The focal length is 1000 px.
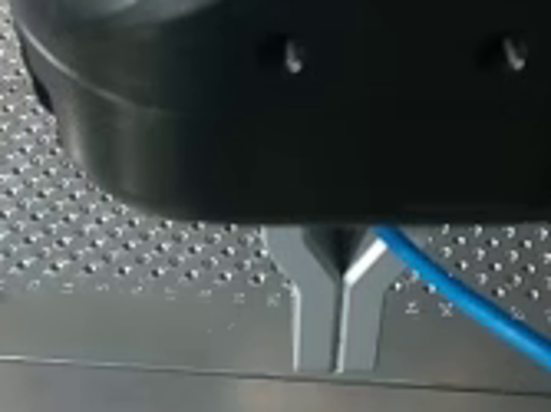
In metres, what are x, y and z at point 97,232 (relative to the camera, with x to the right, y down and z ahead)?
(-0.108, 0.016, 0.609)

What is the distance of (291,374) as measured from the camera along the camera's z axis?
536 millimetres

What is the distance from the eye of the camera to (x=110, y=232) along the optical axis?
0.610m

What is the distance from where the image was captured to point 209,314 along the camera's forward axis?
1.853ft

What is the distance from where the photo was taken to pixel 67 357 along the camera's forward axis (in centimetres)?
54.0

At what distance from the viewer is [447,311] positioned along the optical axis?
572 millimetres

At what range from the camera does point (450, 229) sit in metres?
0.620

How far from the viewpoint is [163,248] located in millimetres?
601

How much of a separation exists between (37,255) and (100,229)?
4.1 centimetres

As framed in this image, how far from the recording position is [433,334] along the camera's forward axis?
559 millimetres

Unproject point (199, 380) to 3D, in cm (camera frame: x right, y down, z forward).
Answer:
(-4.1, 9.4, 53.2)

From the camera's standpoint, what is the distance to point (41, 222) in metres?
0.614

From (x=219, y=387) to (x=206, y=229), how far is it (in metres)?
0.119

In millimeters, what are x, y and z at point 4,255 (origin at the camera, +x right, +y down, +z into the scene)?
(-160, 29, 592)
